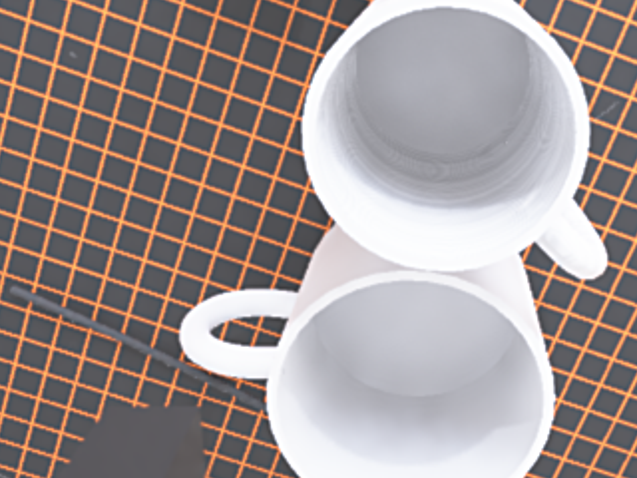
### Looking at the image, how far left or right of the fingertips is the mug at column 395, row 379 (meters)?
Left by 0.025 m.

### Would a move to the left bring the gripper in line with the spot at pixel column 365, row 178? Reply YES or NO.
YES.

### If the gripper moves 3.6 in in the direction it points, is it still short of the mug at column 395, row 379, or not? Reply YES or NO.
YES.

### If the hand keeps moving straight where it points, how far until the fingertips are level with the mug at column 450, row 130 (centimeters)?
Roughly 19.4 cm.

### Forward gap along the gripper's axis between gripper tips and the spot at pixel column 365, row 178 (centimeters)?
Roughly 12.8 cm.

